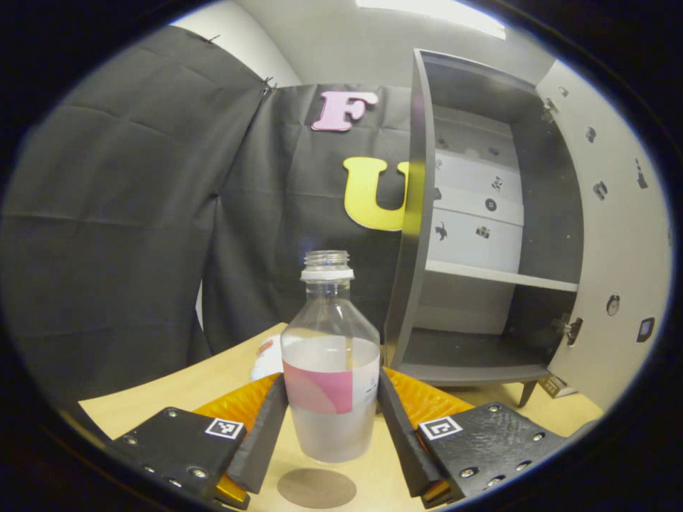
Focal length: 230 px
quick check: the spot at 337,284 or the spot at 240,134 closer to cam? the spot at 337,284
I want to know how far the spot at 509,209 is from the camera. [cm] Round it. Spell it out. fifty-eight centimetres
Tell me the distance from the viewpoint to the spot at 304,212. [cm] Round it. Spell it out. ninety-five centimetres
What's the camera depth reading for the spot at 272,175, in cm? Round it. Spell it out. ninety-six centimetres
